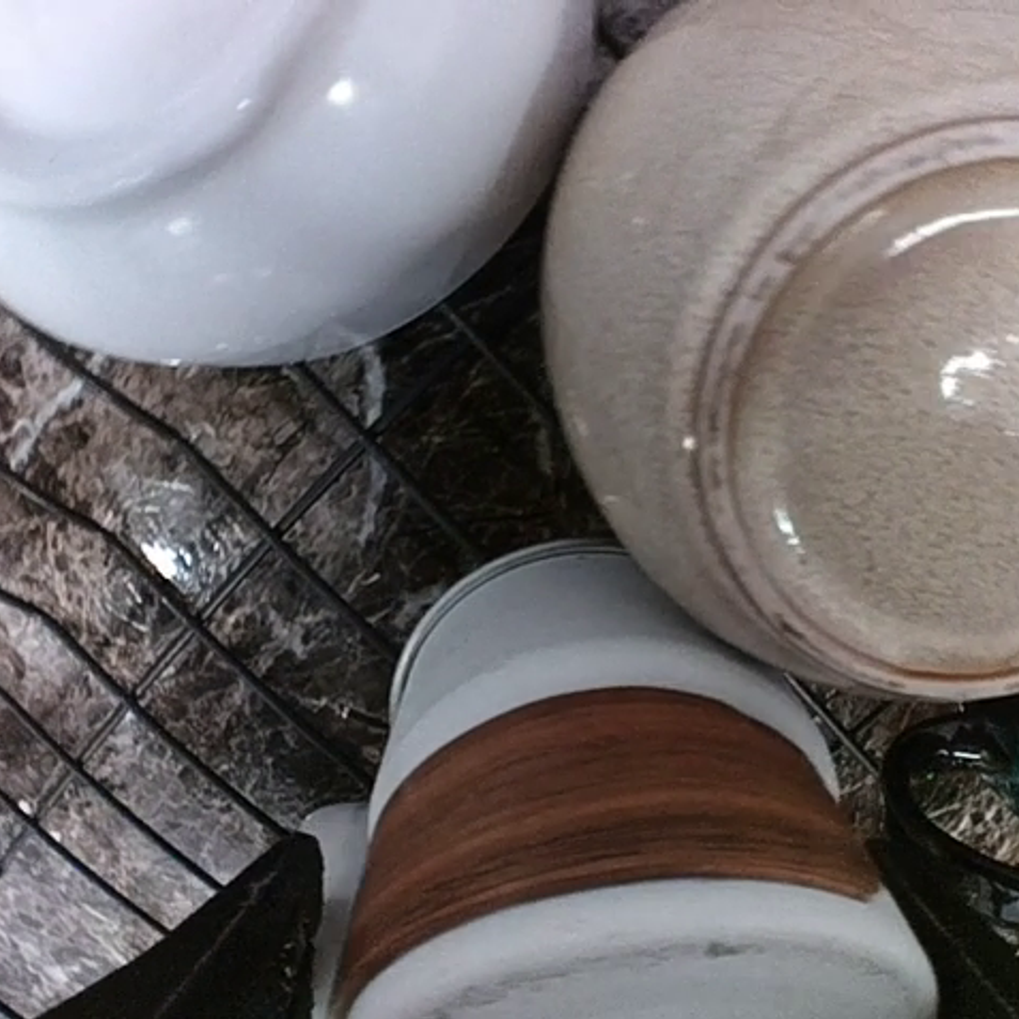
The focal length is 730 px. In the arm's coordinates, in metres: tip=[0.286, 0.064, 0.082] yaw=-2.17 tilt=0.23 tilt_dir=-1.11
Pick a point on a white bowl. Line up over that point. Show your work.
White bowl: at (244, 169)
Spot straight below the gripper: (551, 673)
Error right in the image ≈ -0.037 m
Error up in the image ≈ 0.093 m
Image right, in the arm's axes = (cos(yaw), sin(yaw)) = (cos(-2.17), sin(-2.17)) = (-0.564, -0.826)
Image up, in the arm's axes = (-sin(yaw), cos(yaw)) = (0.826, -0.564)
Move = error right * image right + error up * image up = -0.037 * (-0.564, -0.826) + 0.093 * (0.826, -0.564) = (0.098, -0.022) m
Goal = tip + move = (0.286, 0.064) + (0.098, -0.022) = (0.384, 0.042) m
Distance to move = sqrt(0.098^2 + (-0.022)^2) = 0.100 m
Lined up before the move (within 0.02 m)? 0.100 >= 0.02, so no
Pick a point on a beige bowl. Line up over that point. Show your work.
Beige bowl: at (926, 385)
Spot straight below the gripper: (551, 673)
Error right in the image ≈ 0.027 m
Error up in the image ≈ 0.069 m
Image right, in the arm's axes = (cos(yaw), sin(yaw)) = (cos(-2.17), sin(-2.17)) = (-0.564, -0.826)
Image up, in the arm's axes = (-sin(yaw), cos(yaw)) = (0.826, -0.564)
Move = error right * image right + error up * image up = 0.027 * (-0.564, -0.826) + 0.069 * (0.826, -0.564) = (0.042, -0.061) m
Goal = tip + move = (0.286, 0.064) + (0.042, -0.061) = (0.328, 0.003) m
Distance to move = sqrt(0.042^2 + (-0.061)^2) = 0.074 m
Lined up before the move (within 0.02 m)? 0.074 >= 0.02, so no
